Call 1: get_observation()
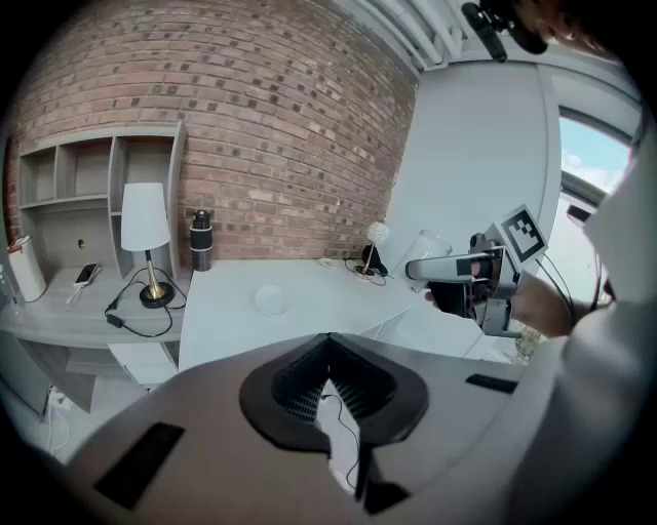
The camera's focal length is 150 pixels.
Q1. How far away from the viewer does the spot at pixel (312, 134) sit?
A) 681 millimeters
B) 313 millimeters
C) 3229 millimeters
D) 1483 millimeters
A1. A)

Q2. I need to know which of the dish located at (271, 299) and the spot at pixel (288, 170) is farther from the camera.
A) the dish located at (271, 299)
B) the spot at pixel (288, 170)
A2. B)

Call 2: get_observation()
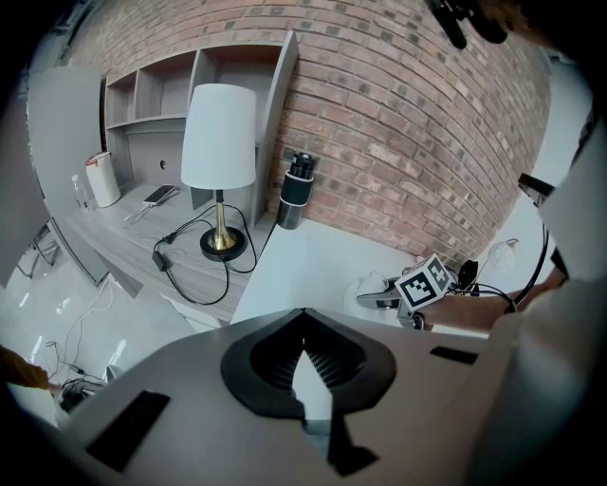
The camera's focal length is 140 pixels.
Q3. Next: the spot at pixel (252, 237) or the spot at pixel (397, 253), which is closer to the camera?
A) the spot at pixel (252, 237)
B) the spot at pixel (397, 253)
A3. A)

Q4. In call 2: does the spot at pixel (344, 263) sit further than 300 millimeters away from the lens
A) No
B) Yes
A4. B)

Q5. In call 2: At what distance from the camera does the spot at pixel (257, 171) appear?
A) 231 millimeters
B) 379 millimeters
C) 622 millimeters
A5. B)

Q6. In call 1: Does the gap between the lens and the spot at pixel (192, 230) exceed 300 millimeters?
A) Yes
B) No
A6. A)

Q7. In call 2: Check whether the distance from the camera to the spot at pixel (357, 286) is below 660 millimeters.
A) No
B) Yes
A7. B)

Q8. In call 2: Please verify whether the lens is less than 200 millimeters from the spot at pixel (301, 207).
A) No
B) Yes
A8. A)

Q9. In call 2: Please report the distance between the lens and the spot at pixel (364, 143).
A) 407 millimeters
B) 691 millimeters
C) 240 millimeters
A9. A)

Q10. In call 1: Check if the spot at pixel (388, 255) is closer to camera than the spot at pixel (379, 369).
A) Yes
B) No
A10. B)

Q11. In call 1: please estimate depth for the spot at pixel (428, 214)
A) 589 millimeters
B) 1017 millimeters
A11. B)

